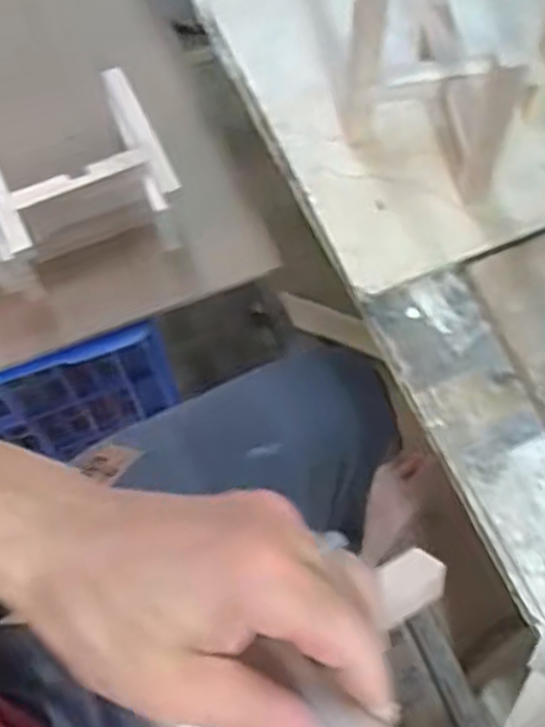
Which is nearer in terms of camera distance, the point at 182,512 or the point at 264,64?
the point at 182,512

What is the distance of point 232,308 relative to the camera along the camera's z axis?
1.246 m

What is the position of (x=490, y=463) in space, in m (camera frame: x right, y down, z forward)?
(0.144, 0.066, 0.527)

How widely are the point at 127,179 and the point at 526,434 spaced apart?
42.8cm

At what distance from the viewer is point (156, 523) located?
11.29 inches

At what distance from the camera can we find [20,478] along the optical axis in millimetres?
310

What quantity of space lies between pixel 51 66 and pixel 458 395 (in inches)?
28.80

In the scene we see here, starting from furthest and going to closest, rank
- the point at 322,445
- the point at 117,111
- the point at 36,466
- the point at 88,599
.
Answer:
the point at 117,111, the point at 322,445, the point at 36,466, the point at 88,599

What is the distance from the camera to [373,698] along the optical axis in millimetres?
292

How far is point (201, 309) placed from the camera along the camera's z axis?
4.067 feet

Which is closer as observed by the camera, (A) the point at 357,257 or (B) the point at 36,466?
(B) the point at 36,466

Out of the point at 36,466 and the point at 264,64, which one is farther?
the point at 264,64

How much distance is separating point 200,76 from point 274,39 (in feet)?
2.398

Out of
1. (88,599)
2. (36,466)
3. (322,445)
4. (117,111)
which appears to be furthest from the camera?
(117,111)

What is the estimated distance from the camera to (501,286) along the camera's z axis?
565 mm

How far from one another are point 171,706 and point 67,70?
2.990 ft

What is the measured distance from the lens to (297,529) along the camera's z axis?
28.8 centimetres

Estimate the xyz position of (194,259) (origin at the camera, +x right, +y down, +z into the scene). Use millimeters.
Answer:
(-78, -105, 819)

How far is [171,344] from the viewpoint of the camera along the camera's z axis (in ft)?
4.075

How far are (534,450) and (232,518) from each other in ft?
1.015

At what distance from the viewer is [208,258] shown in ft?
2.676

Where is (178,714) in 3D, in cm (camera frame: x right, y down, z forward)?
(-3.2, 11.9, 27.9)

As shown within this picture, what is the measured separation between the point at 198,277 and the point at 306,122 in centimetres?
23.5
